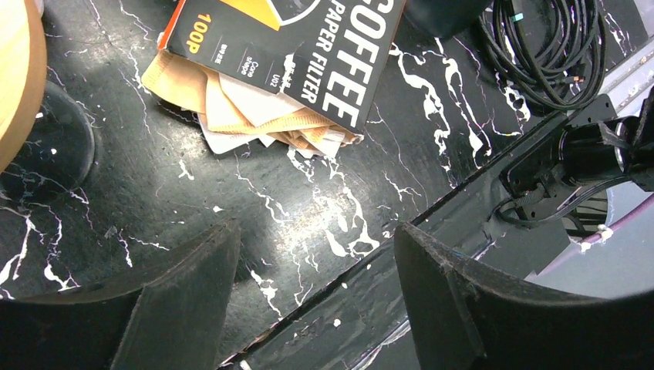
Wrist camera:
camera-nearest of the spot at (527, 229) and the spot at (180, 165)	the spot at (180, 165)
closer to viewer the spot at (85, 159) vs the spot at (409, 50)	the spot at (85, 159)
sensor-to-spot at (190, 192) distance	23.6 centimetres
3D dist the spot at (443, 31) to the spot at (190, 192)	26.7 centimetres
the spot at (443, 31) vs the spot at (295, 274) nearer	the spot at (295, 274)
line length the spot at (527, 229) to the spot at (85, 159)	39.9 centimetres
